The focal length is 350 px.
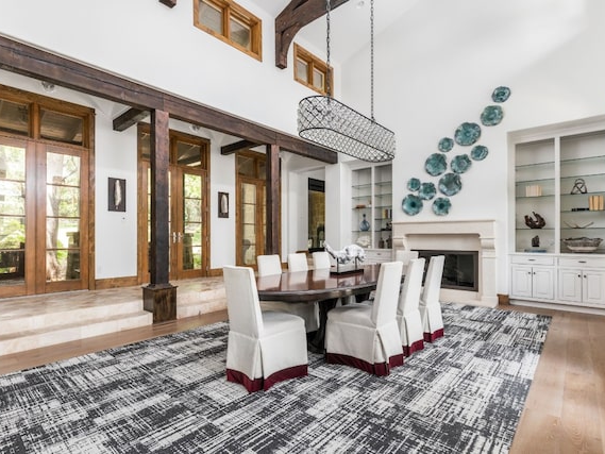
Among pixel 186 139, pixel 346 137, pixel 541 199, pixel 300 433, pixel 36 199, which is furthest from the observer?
pixel 186 139

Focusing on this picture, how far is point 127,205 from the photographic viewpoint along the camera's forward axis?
583cm

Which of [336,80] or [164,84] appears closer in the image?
[164,84]

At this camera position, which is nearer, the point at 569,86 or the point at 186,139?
the point at 569,86

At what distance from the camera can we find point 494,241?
18.6 feet

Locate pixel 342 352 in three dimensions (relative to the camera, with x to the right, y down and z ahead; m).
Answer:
(0.35, 1.09, 3.08)

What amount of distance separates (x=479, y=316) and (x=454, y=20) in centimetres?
495

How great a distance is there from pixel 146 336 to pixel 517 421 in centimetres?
349

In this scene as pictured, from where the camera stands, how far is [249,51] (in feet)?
18.4

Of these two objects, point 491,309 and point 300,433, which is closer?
point 300,433

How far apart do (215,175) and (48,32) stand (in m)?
4.06

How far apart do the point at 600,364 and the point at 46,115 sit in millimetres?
7237

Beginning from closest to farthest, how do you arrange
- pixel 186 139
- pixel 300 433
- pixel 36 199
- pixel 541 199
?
pixel 300 433 < pixel 36 199 < pixel 541 199 < pixel 186 139

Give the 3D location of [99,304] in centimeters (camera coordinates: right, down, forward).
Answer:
(-252, 96, 427)

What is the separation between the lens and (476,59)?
19.4 ft

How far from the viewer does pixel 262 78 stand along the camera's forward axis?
5794 mm

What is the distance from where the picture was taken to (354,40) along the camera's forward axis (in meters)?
7.13

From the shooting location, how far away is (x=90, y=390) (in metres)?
2.55

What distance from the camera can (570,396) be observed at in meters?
2.57

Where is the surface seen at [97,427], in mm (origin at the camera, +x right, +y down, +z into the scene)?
(-1235, 1207, 2075)

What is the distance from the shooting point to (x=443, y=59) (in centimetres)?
628

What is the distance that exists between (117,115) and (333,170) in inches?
169

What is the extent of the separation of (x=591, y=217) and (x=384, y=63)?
4.39 metres
